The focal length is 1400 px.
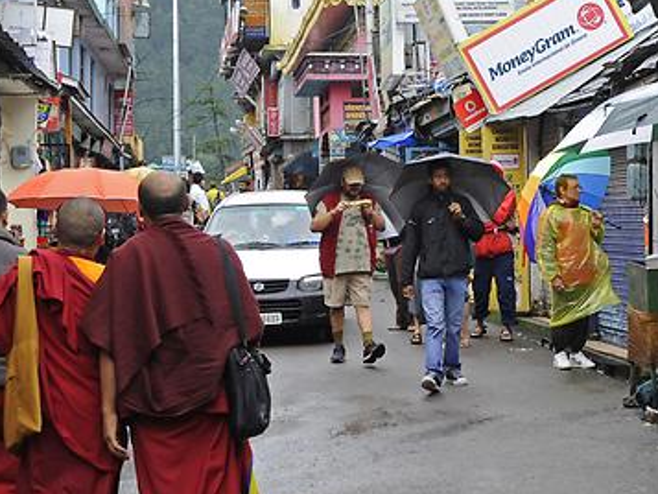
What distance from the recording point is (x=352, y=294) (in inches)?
551

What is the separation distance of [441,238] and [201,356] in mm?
6914

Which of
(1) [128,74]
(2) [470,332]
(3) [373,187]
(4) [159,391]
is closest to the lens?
(4) [159,391]

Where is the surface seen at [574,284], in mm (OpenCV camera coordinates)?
(2322, 358, 13174)

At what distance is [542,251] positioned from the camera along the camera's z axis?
1324 cm

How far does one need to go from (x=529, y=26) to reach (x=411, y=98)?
13.0m

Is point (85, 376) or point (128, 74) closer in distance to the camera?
point (85, 376)

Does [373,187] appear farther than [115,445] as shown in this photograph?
Yes

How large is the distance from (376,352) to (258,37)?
154ft

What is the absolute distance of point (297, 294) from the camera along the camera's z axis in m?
16.2

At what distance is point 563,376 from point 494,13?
1049 cm

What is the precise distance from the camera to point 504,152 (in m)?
21.0

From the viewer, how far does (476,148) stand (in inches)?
863

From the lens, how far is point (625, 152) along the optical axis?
605 inches

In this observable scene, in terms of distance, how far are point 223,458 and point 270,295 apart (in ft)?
35.0

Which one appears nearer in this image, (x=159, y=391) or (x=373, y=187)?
(x=159, y=391)

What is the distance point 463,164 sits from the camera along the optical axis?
513 inches

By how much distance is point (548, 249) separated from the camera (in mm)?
13216

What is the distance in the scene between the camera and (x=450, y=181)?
12.8m

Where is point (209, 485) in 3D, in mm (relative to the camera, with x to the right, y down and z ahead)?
(-453, 908, 5397)

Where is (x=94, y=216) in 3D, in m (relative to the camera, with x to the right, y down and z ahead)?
(-0.94, -0.12, 5.72)

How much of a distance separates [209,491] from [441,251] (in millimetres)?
6910

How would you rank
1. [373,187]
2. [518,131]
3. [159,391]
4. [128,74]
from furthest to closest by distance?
[128,74] > [518,131] > [373,187] > [159,391]
